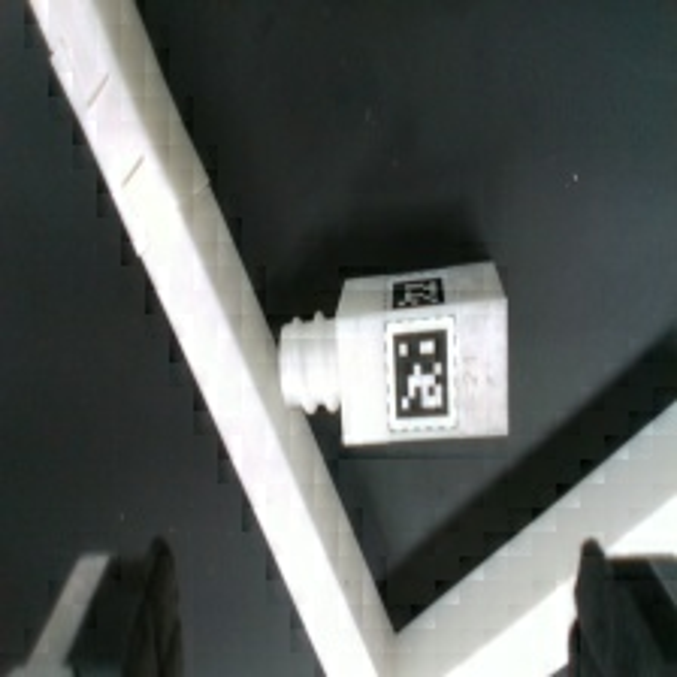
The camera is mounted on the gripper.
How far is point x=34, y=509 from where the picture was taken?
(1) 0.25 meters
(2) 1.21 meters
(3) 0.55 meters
1
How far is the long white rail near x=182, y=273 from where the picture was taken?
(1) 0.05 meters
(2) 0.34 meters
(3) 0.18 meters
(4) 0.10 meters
3
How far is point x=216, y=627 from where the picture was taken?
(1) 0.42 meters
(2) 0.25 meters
2
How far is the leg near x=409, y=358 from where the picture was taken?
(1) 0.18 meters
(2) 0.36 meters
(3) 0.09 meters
1
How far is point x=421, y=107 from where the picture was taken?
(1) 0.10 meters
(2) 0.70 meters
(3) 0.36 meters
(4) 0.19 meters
4
